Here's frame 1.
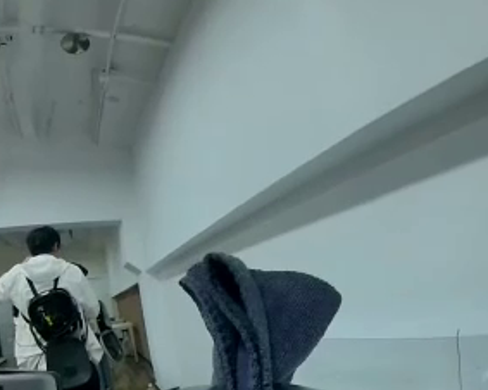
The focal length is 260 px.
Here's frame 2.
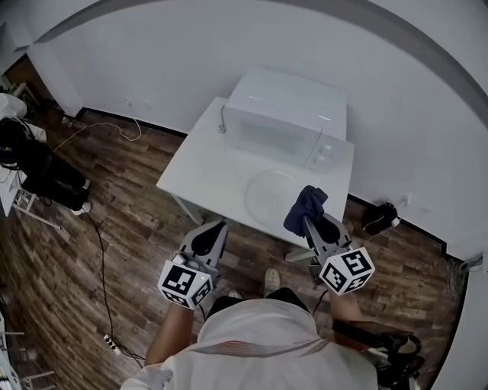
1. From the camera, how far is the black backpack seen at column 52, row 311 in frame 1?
It's roughly 1074 millimetres from the lens.
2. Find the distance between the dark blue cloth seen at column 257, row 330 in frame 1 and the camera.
Around 85 millimetres.
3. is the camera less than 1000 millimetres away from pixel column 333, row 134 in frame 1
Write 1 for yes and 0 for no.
1
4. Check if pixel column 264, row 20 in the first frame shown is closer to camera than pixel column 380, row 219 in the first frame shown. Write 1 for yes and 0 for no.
0
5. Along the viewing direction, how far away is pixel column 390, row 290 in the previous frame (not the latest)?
Its depth is about 724 millimetres.
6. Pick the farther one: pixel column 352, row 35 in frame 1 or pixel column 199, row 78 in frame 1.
Pixel column 199, row 78 in frame 1 is the farther one.
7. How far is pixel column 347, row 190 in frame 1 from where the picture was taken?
Maybe 905 millimetres.
